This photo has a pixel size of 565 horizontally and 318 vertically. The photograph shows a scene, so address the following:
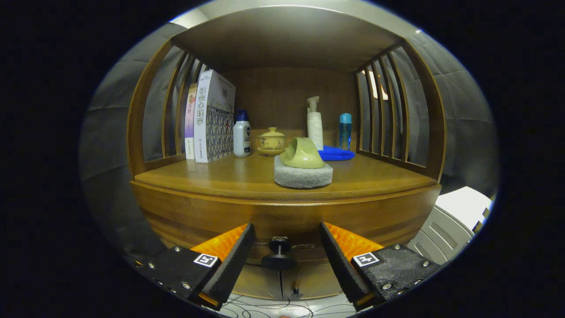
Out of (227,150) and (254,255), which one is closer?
(254,255)

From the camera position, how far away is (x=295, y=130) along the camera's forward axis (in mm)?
463

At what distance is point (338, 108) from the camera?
1.464 feet

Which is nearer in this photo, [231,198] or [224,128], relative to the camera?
[231,198]

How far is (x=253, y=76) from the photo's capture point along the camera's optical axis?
0.416 metres

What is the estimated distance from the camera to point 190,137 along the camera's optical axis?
306 mm

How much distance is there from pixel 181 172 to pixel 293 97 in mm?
415

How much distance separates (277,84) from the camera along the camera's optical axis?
1.396 feet

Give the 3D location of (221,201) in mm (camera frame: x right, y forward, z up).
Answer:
(-69, 139, -45)

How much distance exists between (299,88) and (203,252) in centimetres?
52.7

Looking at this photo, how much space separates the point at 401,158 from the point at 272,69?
1.687 ft

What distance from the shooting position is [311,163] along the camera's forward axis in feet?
0.533

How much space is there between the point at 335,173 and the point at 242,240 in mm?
170

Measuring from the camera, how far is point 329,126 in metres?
0.460

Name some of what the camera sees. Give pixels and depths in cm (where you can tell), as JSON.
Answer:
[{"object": "sponge", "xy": [303, 174], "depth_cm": 15.6}, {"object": "drawer knob", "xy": [279, 256]}, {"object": "countertop", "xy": [247, 176], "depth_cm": 19.8}]

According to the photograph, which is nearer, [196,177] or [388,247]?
[388,247]

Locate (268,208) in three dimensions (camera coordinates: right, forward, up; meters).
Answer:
(-0.018, 0.140, -0.050)

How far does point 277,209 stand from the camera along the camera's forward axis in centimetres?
14.0
